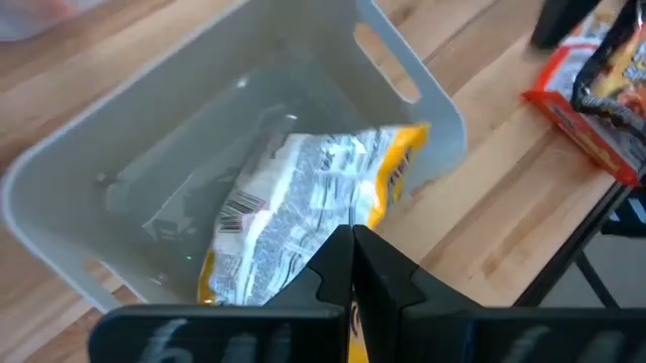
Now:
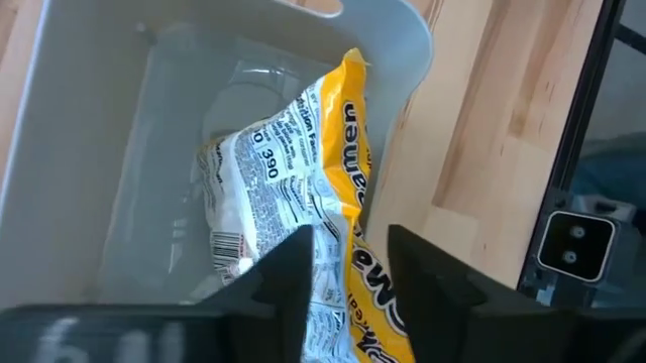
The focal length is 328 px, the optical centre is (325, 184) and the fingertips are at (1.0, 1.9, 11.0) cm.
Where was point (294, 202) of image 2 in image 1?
[331, 191]
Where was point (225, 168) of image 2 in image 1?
[284, 150]
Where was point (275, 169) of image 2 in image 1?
[328, 166]
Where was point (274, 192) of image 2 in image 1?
[317, 179]
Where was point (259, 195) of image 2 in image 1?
[303, 177]
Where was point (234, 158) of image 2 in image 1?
[299, 146]
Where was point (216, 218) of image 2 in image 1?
[247, 181]
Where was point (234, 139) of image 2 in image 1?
[306, 134]
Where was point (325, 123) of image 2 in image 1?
[393, 150]
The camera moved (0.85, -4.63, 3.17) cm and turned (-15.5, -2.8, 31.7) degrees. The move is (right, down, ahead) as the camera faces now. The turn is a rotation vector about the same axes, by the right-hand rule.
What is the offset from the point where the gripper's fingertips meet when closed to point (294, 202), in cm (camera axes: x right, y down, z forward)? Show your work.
In image 1: (331, 191)
Lens distortion: small
Without the rotation = (331, 191) rotated by (15.5, 2.8, -31.7) degrees = (325, 96)
Parallax in y = 96 - 202 = -106 px
Pixels from centre = 96 - 184 = -88 px
Depth = (focal length * move down - pixels from centre * move ahead) / parallax = (328 * (-4.63) - (-88) * 3.17) / (-106) = (-1518.64 - (-278.96)) / (-106) = -1239.68 / (-106) = 11.7 cm
Right of the camera = (x - centre x) * depth / focal length = (294 - 325) * 11.7 / 328 = -1.1 cm
Down from the camera = (y - centre y) * depth / focal length = (202 - 184) * 11.7 / 328 = 0.6 cm
From the fingertips = (right, down, depth) - fingertips = (-1.1, 0.6, 11.7) - (1.0, 1.9, 11.0) = (-2.1, -1.3, 0.7) cm
Would closing now pinch that exact spot? maybe
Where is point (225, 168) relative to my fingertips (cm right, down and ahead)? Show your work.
In image 1: (284, 150)
Lens distortion: small
Without the rotation = (284, 150) rotated by (15.5, 2.8, -31.7) degrees = (261, 85)
Parallax in y = 85 - 168 = -83 px
Pixels from centre = 85 - 184 = -99 px
Depth = (focal length * move down - pixels from centre * move ahead) / parallax = (328 * (-4.63) - (-99) * 3.17) / (-83) = (-1518.64 - (-313.83)) / (-83) = -1204.81 / (-83) = 14.5 cm
Right of the camera = (x - centre x) * depth / focal length = (225 - 325) * 14.5 / 328 = -4.4 cm
Down from the camera = (y - centre y) * depth / focal length = (168 - 184) * 14.5 / 328 = -0.7 cm
From the fingertips = (right, down, depth) - fingertips = (-4.4, -0.7, 14.5) - (1.0, 1.9, 11.0) = (-5.4, -2.6, 3.5) cm
Would closing now pinch that exact spot? no
